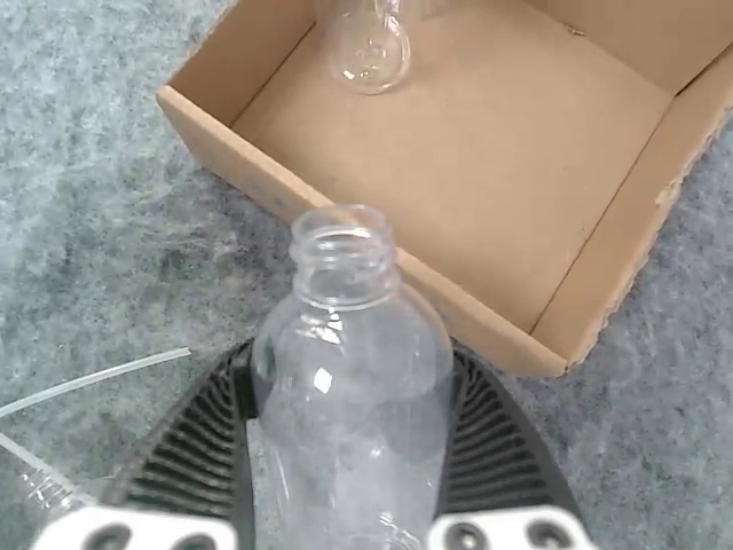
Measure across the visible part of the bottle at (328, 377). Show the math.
Actual size ≈ 4.6 cm
Endpoints: (254, 377), (451, 377)
Apparent size = 451 - 254 = 197 px
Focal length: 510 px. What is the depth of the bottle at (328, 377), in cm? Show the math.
Distance = focal length * actual size / apparent size = 510 * 4.6 / 197 = 11.9 cm
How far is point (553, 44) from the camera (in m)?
0.24
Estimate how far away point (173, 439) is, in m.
0.10
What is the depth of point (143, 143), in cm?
22.2
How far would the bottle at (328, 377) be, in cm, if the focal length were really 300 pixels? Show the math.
Distance = focal length * actual size / apparent size = 300 * 4.6 / 197 = 7.0 cm
